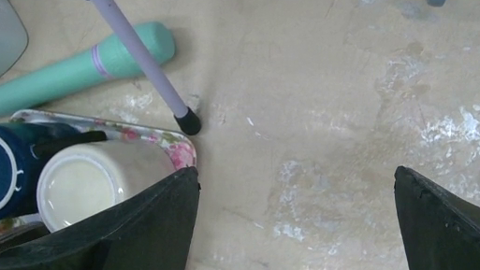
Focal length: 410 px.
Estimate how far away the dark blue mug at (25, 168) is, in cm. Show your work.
Real size ~ 7.9 cm
Edges: (25, 123), (25, 214)
Apparent size = 214 - 123 = 91 px
Distance = focal length * real size / apparent size = 410 * 7.9 / 91 = 35.6 cm
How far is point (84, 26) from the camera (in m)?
0.418
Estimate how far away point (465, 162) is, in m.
0.354
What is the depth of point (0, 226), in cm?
41.0
